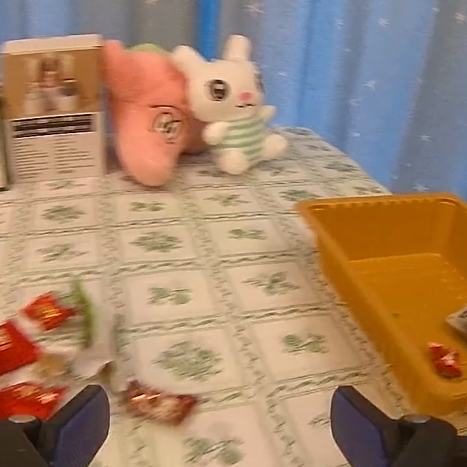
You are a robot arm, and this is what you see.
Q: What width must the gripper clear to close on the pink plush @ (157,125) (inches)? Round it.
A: 4 in, roughly.
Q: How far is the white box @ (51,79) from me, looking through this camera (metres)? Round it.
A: The camera is 0.58 m from the white box @ (51,79).
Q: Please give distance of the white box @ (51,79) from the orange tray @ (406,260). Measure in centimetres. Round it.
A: Best guess: 48 cm.
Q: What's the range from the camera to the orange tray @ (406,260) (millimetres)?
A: The orange tray @ (406,260) sits about 537 mm away.
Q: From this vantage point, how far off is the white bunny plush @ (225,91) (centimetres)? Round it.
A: It's roughly 63 cm from the lens.
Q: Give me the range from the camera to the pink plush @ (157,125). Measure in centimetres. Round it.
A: That's 65 cm.
